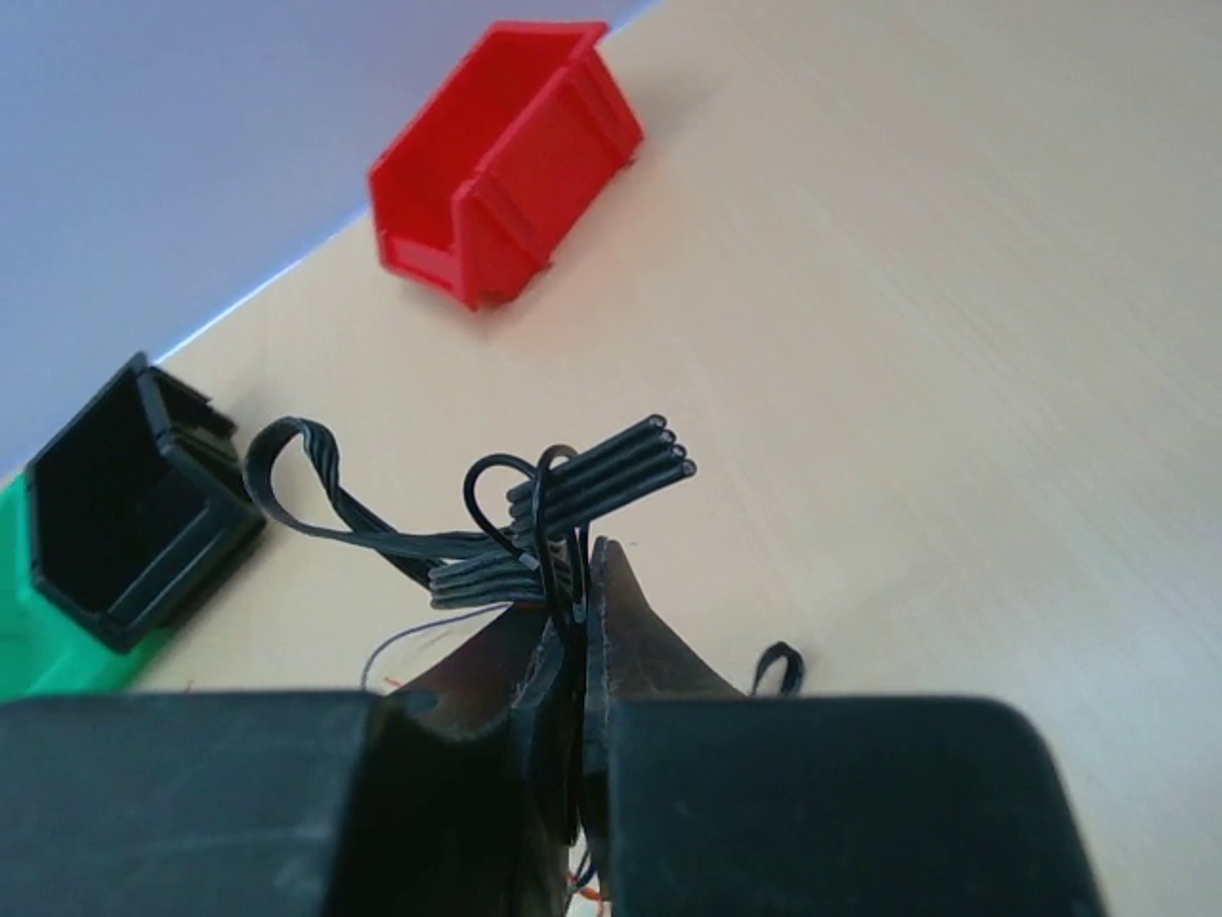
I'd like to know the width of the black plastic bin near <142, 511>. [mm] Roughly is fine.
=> 166 mm.
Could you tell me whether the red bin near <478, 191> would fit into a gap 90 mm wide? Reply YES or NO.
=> NO.
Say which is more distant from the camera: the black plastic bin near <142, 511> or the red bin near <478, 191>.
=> The black plastic bin.
